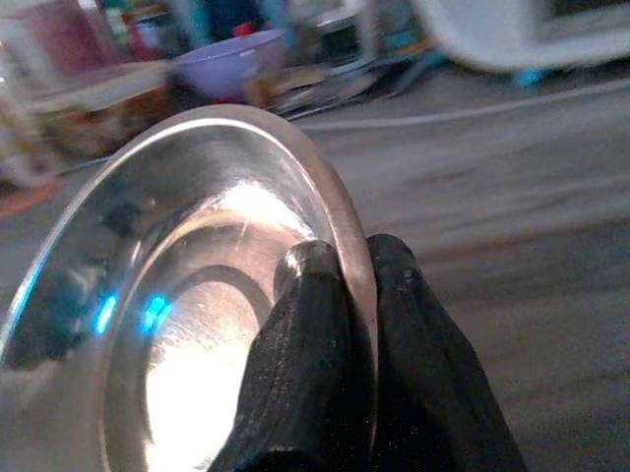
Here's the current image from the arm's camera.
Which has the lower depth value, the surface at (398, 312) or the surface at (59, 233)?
The surface at (398, 312) sits closer.
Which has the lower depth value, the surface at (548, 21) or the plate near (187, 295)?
The plate near (187, 295) sits closer.
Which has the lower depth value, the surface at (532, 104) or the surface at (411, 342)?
The surface at (411, 342) sits closer.
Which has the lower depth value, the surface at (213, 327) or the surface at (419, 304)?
The surface at (419, 304) sits closer.
